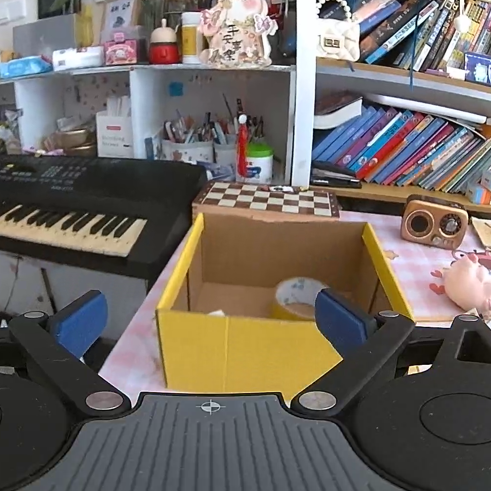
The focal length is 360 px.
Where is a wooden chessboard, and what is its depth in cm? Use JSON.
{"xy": [223, 196], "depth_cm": 74.3}
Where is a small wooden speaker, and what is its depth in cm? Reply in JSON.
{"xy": [437, 222], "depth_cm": 60.9}
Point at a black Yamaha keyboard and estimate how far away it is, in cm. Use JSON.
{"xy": [115, 216], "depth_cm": 71.6}
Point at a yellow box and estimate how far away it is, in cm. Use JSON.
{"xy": [234, 260], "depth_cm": 52.1}
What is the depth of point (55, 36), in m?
1.019
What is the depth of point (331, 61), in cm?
69.5
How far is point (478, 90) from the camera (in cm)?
63.5
